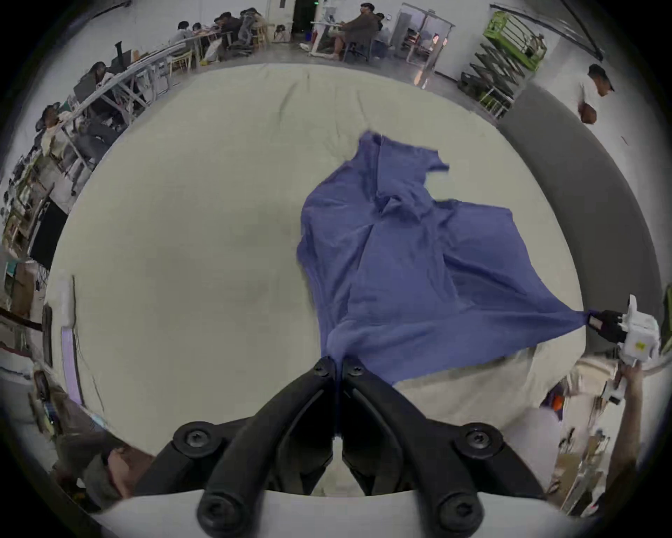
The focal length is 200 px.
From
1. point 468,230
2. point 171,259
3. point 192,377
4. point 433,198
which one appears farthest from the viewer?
point 433,198

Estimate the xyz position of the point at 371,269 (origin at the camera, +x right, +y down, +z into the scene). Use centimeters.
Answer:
(5.2, 0.0, 28.7)

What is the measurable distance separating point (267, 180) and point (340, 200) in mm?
133

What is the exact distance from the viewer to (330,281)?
0.906ft

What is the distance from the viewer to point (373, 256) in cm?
29.6

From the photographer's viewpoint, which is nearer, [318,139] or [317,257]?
[317,257]

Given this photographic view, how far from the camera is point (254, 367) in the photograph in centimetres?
21.4

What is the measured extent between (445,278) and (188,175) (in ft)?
1.712

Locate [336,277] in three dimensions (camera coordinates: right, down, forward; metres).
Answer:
(0.001, 0.011, 0.279)

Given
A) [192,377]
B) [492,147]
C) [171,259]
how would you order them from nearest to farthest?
[192,377], [171,259], [492,147]

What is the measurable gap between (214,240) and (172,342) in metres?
0.161

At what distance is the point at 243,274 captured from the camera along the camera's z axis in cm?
25.3

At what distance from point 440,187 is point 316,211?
0.295 metres

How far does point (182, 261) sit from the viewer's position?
24.1 centimetres

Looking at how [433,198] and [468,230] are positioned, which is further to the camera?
[433,198]

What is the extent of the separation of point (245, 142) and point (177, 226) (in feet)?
0.753

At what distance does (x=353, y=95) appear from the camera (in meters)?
0.508

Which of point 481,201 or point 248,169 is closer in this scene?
point 248,169

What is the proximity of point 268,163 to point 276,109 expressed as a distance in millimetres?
244

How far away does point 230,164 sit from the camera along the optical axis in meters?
0.317

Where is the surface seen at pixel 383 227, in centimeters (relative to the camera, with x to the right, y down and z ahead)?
(7.9, -7.0, 32.2)

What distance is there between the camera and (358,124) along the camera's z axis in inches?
16.80

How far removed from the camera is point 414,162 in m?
0.395
